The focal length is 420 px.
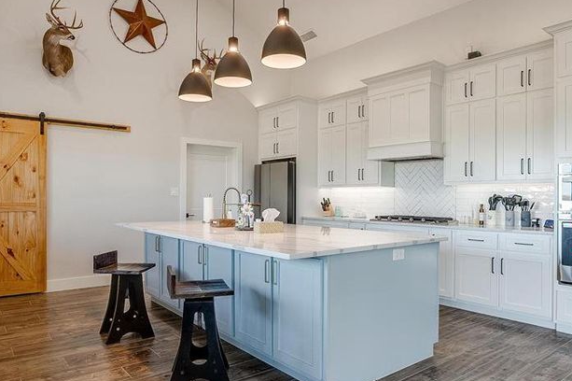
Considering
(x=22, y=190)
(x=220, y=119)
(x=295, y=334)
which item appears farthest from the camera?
(x=220, y=119)

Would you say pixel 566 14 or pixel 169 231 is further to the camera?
pixel 566 14

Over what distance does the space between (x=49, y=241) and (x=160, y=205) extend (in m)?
1.51

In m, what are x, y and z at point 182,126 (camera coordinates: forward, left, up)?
(6.43, 1.59, 0.97)

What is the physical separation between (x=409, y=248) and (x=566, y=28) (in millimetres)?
2591

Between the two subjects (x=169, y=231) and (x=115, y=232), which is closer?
(x=169, y=231)

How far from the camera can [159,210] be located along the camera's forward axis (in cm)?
618

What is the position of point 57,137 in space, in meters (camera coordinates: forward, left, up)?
(5.39, 2.94, 0.67)

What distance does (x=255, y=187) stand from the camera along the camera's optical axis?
720 cm

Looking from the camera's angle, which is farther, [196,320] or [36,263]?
[36,263]

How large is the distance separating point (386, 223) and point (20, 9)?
5.20 m

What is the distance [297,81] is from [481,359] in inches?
229

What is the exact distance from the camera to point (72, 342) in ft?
11.3

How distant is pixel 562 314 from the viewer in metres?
3.71

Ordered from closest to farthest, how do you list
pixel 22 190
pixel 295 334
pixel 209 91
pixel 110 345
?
pixel 295 334
pixel 110 345
pixel 209 91
pixel 22 190

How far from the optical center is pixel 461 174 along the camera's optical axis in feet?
16.0

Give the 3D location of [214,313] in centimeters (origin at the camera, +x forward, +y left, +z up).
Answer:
(264, 46, -79)

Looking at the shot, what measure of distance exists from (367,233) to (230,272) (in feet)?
3.58

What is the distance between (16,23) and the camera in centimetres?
515

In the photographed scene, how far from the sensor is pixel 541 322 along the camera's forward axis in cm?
389

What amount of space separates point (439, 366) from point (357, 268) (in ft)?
3.55

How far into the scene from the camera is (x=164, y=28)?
630 centimetres

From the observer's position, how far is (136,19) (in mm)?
6026
